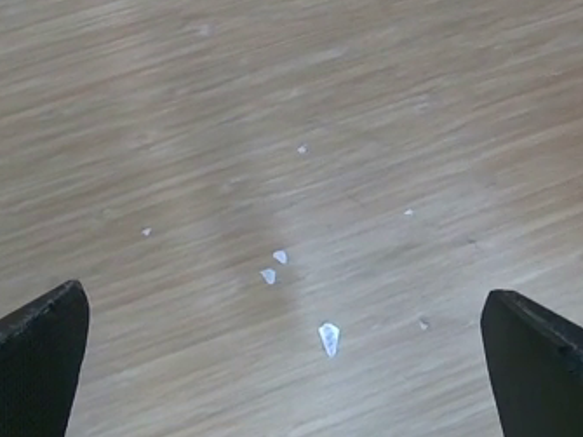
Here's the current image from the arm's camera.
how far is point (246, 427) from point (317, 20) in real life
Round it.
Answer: Roughly 0.19 m in a straight line.
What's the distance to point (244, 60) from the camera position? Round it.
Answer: Depth: 0.32 m.
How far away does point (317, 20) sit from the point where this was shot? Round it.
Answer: Maybe 0.33 m.
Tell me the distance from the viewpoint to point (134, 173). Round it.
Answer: Depth: 0.31 m.
